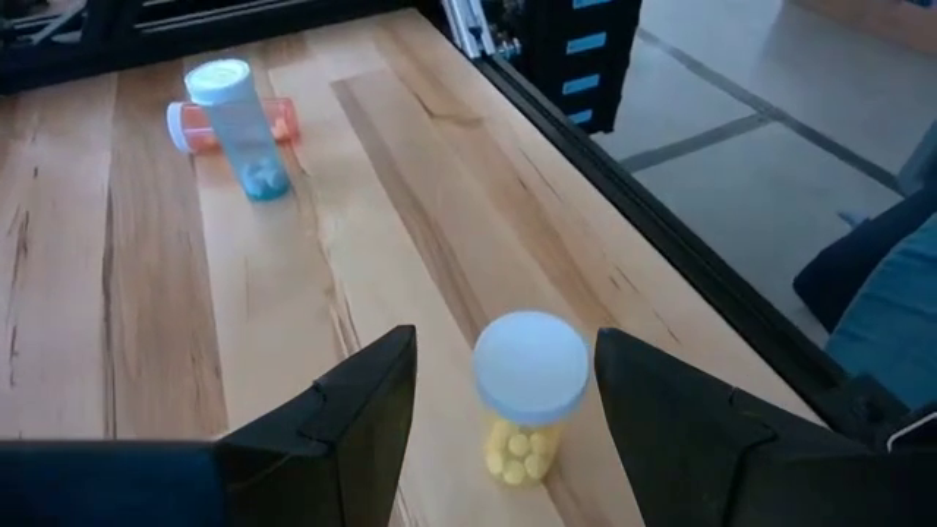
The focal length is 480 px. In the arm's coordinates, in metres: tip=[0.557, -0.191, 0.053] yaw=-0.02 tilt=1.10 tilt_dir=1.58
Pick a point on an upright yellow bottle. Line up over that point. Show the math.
Upright yellow bottle: pixel (527, 395)
Going straight down, the gripper lands at: (515, 350)
Gap right in the picture: about 0.002 m
Gap up in the picture: about -0.011 m
Picture right, in the arm's axes = (cos(yaw), sin(yaw)) = (cos(-0.02), sin(-0.02)) = (1.000, -0.020)
Picture up, in the arm's axes = (-sin(yaw), cos(yaw)) = (0.020, 1.000)
Move = gap right * picture right + gap up * picture up = 0.002 * (1.000, -0.020) + (-0.011) * (0.020, 1.000) = (0.002, -0.011) m
Goal = tip + move = (0.557, -0.191) + (0.002, -0.011) = (0.559, -0.202) m
Length of the move = sqrt(0.002^2 + (-0.011)^2) = 0.011 m
Already lined up (within 0.02 m)? 0.011 < 0.02, so yes
